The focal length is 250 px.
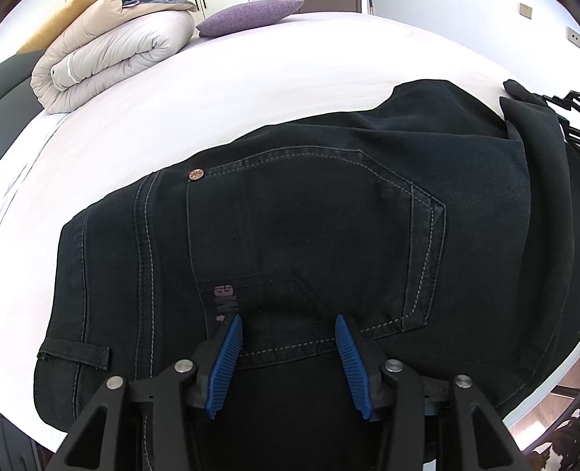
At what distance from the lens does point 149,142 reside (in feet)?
0.918

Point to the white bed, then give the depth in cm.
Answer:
[247,94], 30.9 cm

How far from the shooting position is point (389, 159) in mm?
161

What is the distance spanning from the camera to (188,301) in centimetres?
13.5

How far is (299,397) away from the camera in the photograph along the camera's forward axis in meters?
0.105

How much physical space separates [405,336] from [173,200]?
0.172 metres

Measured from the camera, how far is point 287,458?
0.286ft

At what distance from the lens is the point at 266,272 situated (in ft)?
0.445

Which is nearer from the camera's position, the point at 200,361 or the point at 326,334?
the point at 200,361

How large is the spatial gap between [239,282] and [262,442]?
9.1 centimetres

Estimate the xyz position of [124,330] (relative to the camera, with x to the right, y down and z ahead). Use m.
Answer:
(-0.111, 0.061, 0.129)

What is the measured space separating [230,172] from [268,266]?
7.4 centimetres

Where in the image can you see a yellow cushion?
(57,27)

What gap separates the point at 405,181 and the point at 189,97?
0.369m

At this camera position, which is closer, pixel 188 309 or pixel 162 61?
pixel 188 309

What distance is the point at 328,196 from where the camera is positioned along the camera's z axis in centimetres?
14.9

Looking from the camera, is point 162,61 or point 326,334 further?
point 162,61

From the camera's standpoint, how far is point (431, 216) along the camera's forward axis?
0.142 meters

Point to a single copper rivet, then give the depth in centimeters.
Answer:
(196,175), 16.9 centimeters

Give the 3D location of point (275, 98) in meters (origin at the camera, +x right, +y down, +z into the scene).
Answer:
(-0.019, -0.180, 0.288)
